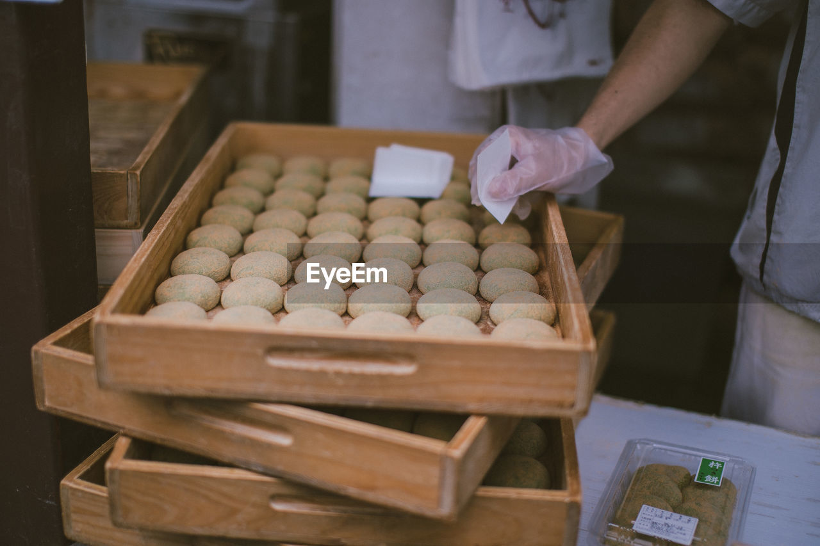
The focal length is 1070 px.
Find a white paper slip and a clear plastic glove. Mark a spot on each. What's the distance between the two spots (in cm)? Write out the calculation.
White paper slip: pixel (492, 169), depth ≈ 114.0 cm
Clear plastic glove: pixel (544, 165), depth ≈ 114.9 cm
Offset across the image ≈ 5.7 cm
Depth offset = 114.9 − 114.0 = 0.9 cm
Distance = √(offset across the image² + depth offset²) = √(5.7² + 0.9²) = 5.8 cm
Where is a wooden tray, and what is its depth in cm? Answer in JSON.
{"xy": [340, 353], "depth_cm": 88.0}
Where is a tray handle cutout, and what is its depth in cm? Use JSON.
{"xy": [342, 361], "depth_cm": 88.5}
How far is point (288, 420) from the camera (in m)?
0.878
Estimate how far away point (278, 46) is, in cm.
163.4
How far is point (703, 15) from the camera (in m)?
1.170
